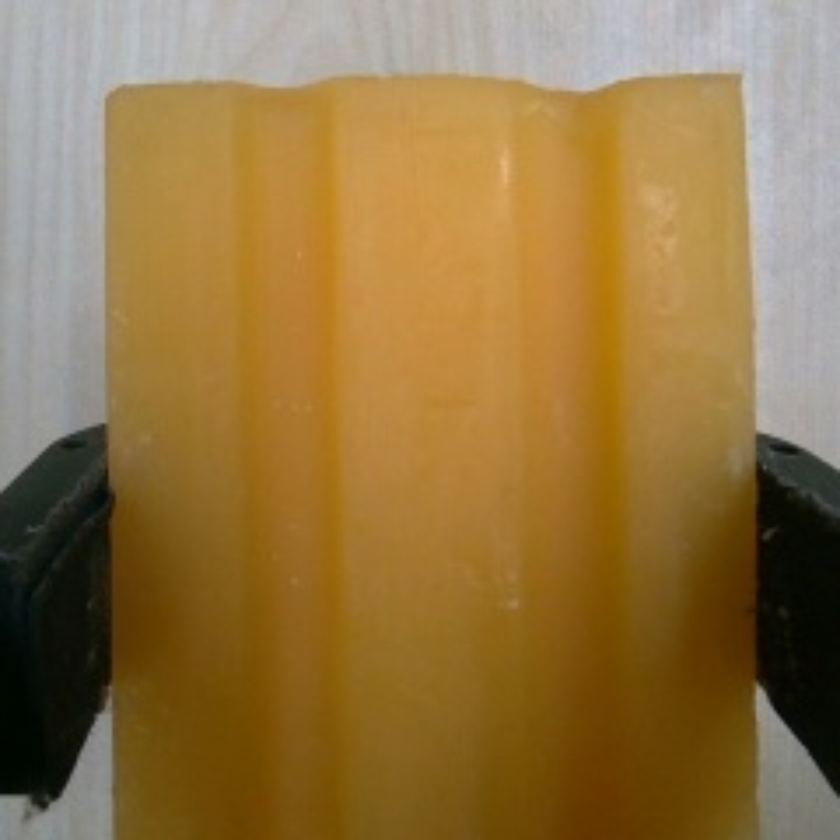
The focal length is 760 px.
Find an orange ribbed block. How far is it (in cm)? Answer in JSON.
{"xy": [432, 460], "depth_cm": 7.3}
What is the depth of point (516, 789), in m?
0.076
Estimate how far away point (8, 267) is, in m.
0.172
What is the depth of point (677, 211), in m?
0.074
